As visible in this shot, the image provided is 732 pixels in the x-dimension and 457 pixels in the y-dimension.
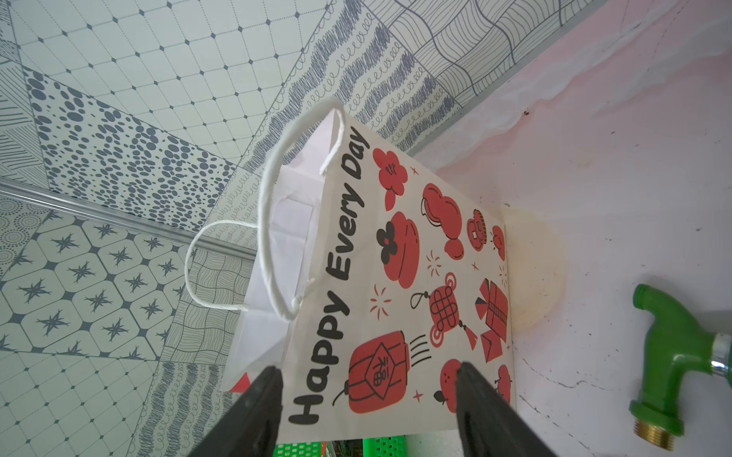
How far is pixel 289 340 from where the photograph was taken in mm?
139

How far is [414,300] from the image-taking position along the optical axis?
20.3 centimetres

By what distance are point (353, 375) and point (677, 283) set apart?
10.78 inches

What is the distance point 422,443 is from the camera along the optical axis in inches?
13.51

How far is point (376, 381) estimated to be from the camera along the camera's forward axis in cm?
16.8

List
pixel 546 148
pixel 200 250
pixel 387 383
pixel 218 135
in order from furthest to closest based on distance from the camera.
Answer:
1. pixel 200 250
2. pixel 218 135
3. pixel 546 148
4. pixel 387 383

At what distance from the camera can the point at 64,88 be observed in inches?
17.88

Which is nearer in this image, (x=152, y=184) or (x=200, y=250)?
(x=152, y=184)

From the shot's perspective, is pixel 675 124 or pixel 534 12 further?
pixel 534 12

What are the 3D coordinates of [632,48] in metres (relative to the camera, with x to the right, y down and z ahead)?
(0.298, -0.188, 0.295)

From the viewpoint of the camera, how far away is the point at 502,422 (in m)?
0.07

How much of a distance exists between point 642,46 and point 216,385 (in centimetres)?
106.1

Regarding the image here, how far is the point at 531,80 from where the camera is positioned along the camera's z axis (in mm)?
381

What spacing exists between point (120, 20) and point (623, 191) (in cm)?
66.1

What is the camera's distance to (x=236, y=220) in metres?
0.79

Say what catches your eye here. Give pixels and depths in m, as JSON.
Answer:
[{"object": "green tap fitting", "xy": [679, 355], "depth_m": 0.193}]

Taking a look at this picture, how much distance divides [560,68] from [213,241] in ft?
3.17

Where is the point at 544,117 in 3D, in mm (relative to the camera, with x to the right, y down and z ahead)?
(236, -137, 350)
